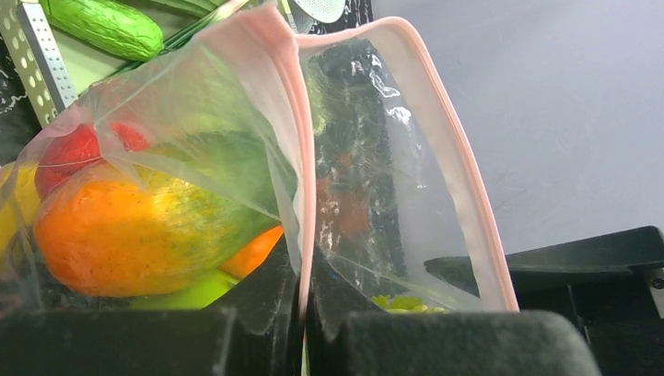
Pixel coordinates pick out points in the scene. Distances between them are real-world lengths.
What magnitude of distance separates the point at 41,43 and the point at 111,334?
0.287m

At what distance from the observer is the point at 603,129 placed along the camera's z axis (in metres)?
0.681

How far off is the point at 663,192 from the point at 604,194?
7.2 centimetres

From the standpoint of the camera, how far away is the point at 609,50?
26.98 inches

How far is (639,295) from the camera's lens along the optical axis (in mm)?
220

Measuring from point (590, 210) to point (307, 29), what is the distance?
547 millimetres

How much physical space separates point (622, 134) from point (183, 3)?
68.0 centimetres

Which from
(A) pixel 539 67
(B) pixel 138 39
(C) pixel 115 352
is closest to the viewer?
(C) pixel 115 352

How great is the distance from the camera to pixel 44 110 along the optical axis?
28.2 cm

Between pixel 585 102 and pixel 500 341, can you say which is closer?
pixel 500 341

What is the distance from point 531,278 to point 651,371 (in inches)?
2.56

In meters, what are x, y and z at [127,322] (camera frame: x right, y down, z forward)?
(-0.017, 0.011, 0.032)

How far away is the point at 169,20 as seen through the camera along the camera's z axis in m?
0.405

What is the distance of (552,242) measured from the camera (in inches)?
27.94

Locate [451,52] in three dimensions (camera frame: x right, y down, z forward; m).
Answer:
(0.243, -0.274, 0.832)

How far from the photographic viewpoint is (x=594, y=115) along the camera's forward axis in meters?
0.690

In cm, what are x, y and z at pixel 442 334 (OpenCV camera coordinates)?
(0.9, 1.2, 3.3)

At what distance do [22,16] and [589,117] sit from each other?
773 mm

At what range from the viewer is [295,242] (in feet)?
0.340

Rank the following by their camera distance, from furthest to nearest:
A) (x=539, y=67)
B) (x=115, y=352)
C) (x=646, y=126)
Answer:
(x=539, y=67)
(x=646, y=126)
(x=115, y=352)

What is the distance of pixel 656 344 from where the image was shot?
207mm

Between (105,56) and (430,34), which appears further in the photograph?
(430,34)
